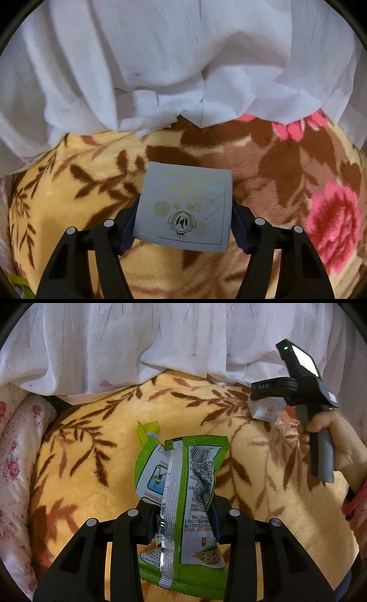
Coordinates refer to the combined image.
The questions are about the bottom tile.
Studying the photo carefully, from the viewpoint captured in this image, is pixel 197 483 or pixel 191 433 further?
pixel 191 433

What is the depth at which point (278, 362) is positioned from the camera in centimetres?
29.9

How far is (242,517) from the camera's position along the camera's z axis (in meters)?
0.070

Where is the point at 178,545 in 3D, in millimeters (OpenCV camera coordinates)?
(-3, 48, 61)

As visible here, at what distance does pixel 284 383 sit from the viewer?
0.140 meters

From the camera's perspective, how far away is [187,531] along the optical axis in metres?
0.066

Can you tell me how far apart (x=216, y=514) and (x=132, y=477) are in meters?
0.150

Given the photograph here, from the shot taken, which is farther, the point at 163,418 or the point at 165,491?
the point at 163,418

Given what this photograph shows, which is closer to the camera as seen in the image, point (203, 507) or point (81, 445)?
point (203, 507)

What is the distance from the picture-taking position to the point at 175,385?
1.116 feet

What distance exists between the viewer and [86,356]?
0.681 feet

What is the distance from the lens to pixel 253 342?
0.255 meters

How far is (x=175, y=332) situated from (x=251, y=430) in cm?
28.0

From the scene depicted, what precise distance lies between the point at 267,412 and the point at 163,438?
0.218m

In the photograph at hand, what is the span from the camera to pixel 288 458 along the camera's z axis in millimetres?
220

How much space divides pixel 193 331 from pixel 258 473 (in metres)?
0.311

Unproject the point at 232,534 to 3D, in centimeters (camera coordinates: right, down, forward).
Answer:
(2.6, 4.3, 6.3)
